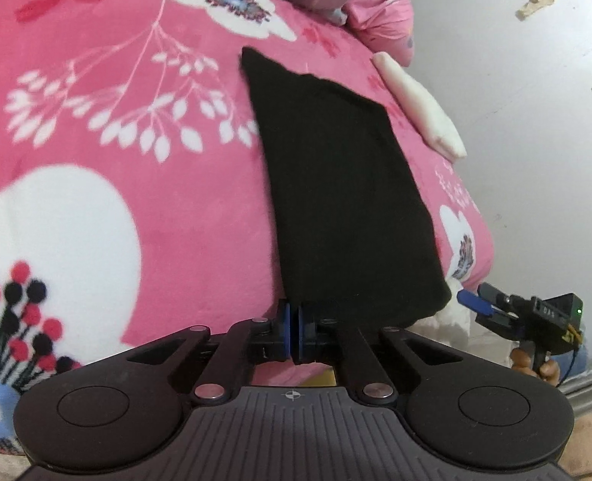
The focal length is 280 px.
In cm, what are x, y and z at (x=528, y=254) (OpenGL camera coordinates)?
(113.3, -6.8, -104.1)

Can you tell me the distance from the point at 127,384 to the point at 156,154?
0.437 feet

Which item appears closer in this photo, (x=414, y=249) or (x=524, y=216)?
(x=414, y=249)

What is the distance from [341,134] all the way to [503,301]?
249 mm

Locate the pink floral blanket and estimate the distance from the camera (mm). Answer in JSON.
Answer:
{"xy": [133, 204], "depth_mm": 129}

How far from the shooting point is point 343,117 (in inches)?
10.65

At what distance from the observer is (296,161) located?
0.212 metres

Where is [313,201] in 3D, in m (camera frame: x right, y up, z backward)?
(0.012, 0.027, -0.196)

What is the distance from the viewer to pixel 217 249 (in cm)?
15.2

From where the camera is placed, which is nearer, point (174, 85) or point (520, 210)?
point (174, 85)

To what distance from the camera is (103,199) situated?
11.8cm

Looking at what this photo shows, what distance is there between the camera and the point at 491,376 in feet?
0.184

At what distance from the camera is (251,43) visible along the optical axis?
286mm

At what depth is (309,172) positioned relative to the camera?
210 millimetres

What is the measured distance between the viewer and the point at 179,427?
48 mm

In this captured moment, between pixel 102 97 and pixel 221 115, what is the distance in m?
0.092

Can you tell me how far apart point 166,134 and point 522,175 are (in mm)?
1492
